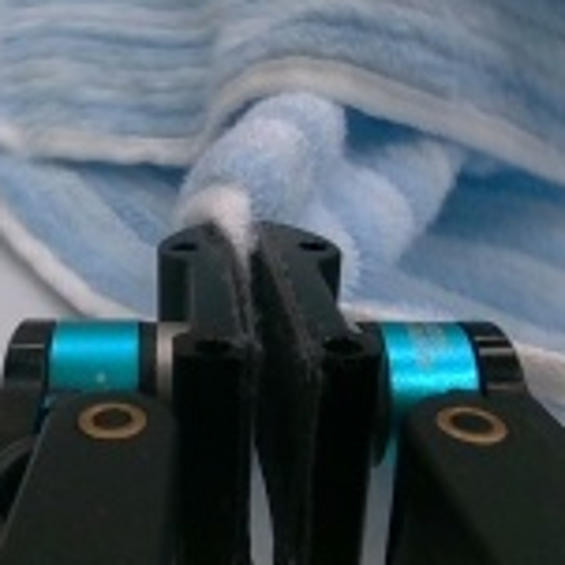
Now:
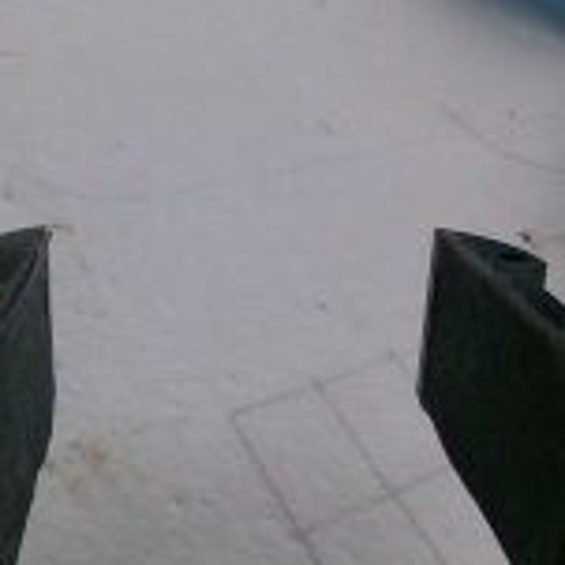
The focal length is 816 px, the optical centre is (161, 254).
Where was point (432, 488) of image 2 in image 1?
out of view
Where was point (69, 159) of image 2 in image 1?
out of view
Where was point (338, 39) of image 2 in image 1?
out of view
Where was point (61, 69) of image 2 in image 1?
out of view
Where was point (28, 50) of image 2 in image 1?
out of view
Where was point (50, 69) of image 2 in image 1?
out of view
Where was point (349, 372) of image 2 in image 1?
out of view
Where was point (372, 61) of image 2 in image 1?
out of view
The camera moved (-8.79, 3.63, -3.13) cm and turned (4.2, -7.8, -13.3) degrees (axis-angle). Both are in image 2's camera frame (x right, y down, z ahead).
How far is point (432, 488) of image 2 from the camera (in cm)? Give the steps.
Match in image 1: out of view, so can't triangulate
Estimated depth ≈ 14.3 cm
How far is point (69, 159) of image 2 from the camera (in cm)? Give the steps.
Match in image 1: out of view, so can't triangulate
Estimated depth ≈ 18.8 cm
